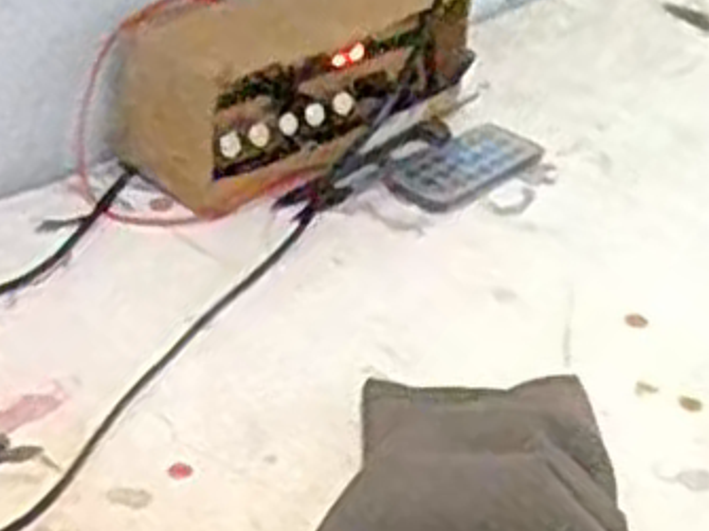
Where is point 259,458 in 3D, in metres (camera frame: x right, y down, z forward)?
(-0.036, 0.074, 0.527)

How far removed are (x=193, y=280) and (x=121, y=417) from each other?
9.1 centimetres

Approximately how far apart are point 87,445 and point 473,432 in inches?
5.78

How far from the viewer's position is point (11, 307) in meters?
0.59

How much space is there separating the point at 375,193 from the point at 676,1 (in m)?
0.31

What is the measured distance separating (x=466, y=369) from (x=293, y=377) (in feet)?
0.24

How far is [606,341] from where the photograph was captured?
60.1 centimetres

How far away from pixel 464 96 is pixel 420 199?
0.10 m

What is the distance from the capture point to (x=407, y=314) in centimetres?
60.3

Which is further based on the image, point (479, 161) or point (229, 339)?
point (479, 161)

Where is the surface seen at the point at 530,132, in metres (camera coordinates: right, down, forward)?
(0.092, -0.070, 0.745)

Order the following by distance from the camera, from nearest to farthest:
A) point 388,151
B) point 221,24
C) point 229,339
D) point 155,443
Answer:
point 155,443 → point 229,339 → point 221,24 → point 388,151

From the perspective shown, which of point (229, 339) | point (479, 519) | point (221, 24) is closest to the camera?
point (479, 519)

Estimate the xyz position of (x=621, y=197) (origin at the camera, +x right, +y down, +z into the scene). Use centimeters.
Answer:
(13.1, -3.3, 70.0)

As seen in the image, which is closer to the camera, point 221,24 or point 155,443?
point 155,443

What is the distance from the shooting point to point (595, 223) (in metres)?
0.68

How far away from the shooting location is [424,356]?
0.58 metres

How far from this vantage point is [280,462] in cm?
52.6

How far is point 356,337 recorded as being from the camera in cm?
58.9

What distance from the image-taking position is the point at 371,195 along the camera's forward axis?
2.220 ft

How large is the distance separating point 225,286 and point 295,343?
4.9cm

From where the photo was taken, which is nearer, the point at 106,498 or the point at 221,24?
the point at 106,498

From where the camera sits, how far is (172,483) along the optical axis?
51.6 cm
